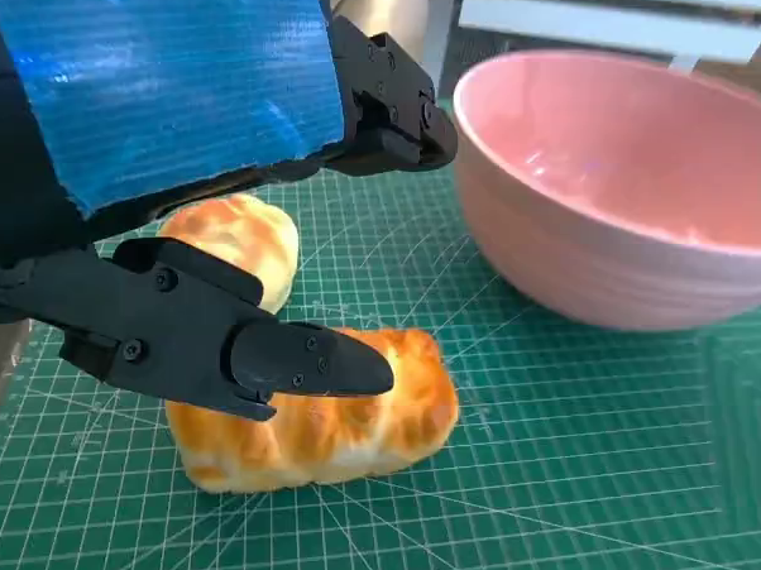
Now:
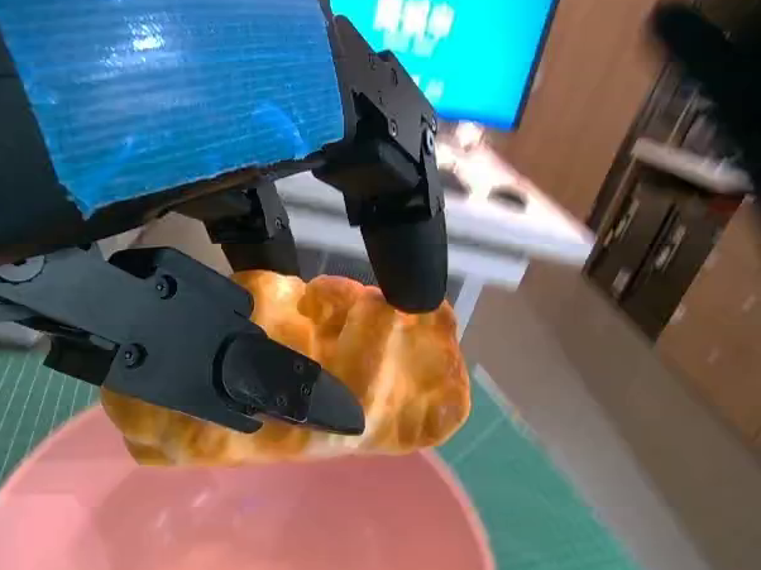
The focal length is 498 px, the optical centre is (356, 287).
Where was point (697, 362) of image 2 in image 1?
out of view
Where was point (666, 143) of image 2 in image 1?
out of view
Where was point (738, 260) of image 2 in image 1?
out of view
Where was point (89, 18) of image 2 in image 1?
on the gripper
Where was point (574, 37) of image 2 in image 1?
out of view
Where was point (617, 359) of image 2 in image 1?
out of view
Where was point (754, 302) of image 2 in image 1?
out of view
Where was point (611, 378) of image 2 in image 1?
out of view
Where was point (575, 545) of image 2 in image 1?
out of view
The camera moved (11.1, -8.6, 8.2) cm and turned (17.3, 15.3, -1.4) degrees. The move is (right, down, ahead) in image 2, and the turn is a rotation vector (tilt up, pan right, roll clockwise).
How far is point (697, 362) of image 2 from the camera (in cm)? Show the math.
Same point in image 1: out of view, so can't triangulate
Estimated depth ≈ 207.3 cm
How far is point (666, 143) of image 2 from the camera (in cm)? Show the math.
Same point in image 1: out of view, so can't triangulate
Estimated depth ≈ 249.3 cm
